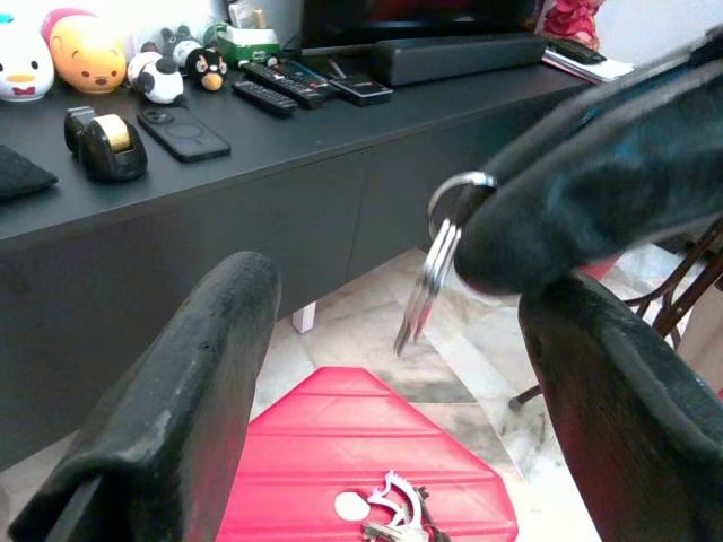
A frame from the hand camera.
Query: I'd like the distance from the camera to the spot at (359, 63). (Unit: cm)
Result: 99.5
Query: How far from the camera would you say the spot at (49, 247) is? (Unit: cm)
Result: 47.1
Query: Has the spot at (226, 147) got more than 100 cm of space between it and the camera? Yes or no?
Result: No
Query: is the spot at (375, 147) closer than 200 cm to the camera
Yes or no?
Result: Yes
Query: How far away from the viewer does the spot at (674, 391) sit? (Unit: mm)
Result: 59
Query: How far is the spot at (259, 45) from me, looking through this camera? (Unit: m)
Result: 0.903
